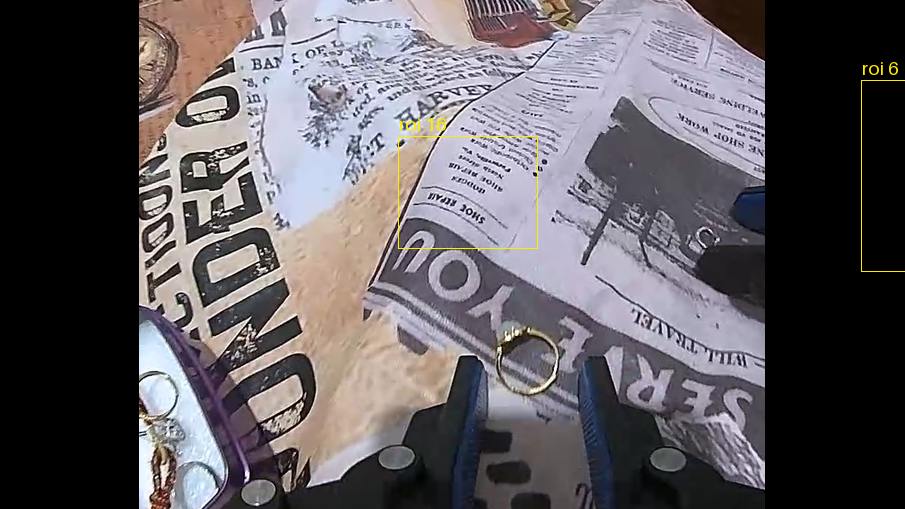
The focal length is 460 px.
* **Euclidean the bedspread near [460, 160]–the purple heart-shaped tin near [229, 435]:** 12.2cm
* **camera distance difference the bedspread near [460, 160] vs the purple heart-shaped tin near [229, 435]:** 3.3cm
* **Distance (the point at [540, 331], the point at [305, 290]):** 9.9cm
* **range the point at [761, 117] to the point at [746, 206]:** 7.8cm
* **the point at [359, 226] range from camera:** 17.8cm
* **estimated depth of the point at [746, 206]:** 15.7cm
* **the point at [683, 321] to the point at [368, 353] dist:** 9.8cm
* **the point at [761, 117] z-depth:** 19.5cm
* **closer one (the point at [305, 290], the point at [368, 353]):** The point at [368, 353]
